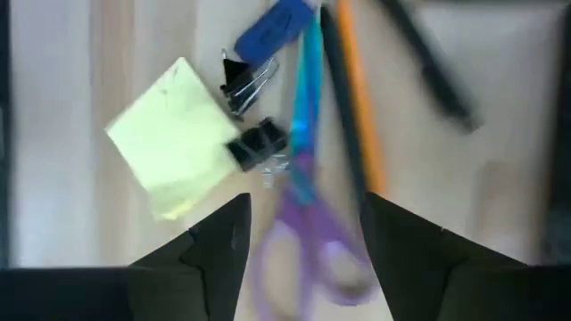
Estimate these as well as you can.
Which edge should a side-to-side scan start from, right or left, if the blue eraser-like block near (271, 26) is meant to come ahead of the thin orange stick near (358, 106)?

left

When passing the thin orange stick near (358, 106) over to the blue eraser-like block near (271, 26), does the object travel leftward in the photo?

yes

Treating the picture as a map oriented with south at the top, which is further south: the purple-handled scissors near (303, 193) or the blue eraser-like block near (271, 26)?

the blue eraser-like block

